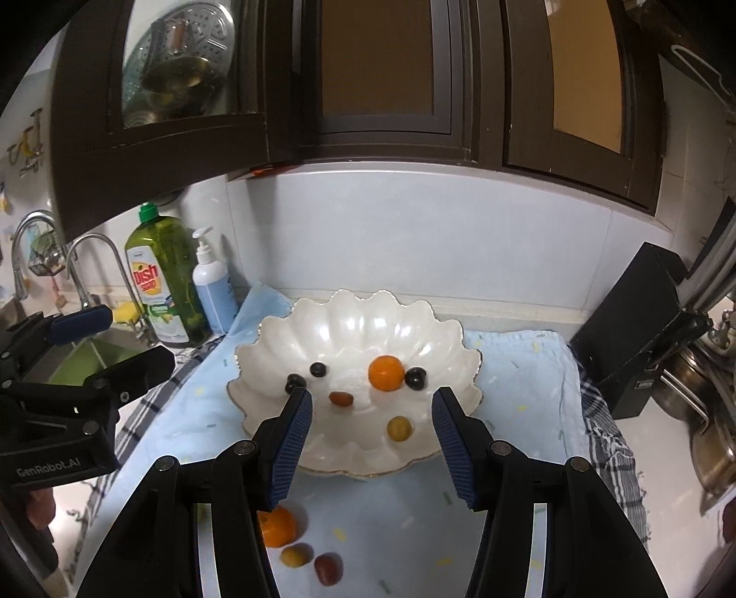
**Estimate how far from the lens the spot at (250, 454) is.**
72 millimeters.

**Would you say the spot at (173, 125) or the spot at (223, 105) is farther from the camera?**
The spot at (223, 105).

**Please compute the straight-line distance between the spot at (308, 176) and the spot at (250, 454).**
360 millimeters.

**Quick sanity check: the spot at (379, 513) more than 100 millimeters out from the camera? Write 1 for yes and 0 for no.**
1

**How much distance separates the camera from the spot at (421, 271)?**
409 millimeters.

**Find the distance between the spot at (308, 176) and the camera.**
344 millimeters.

